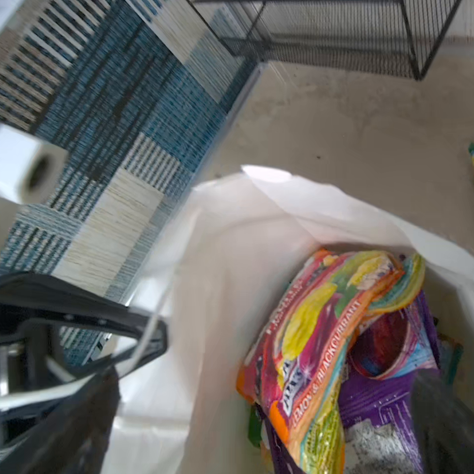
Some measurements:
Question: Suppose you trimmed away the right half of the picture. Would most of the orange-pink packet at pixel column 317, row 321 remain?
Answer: No.

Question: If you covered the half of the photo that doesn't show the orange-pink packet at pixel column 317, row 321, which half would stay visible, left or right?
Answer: Right.

